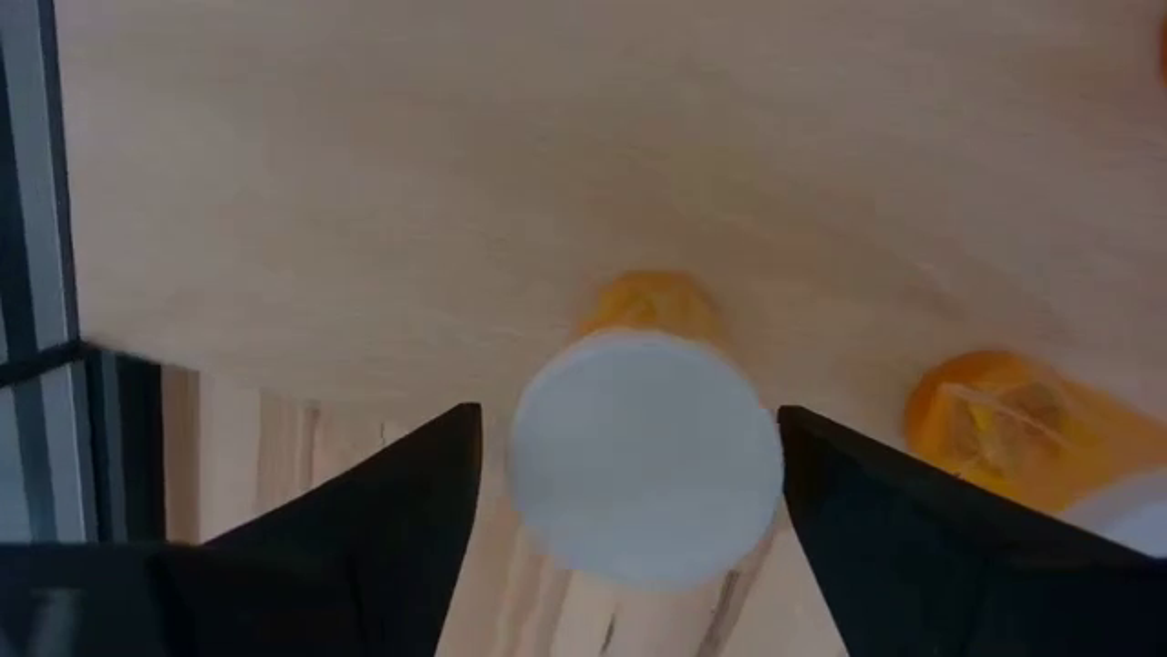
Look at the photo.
Question: Before I do anything, I need to know how wide the white cap seen at x=646, y=448 is.
A) 286 mm B) 152 mm C) 43 mm D) 80 mm
Answer: C

Question: Tell me the distance from the camera to the white cap seen at x=646, y=448.
A) 137 mm B) 91 mm
Answer: B

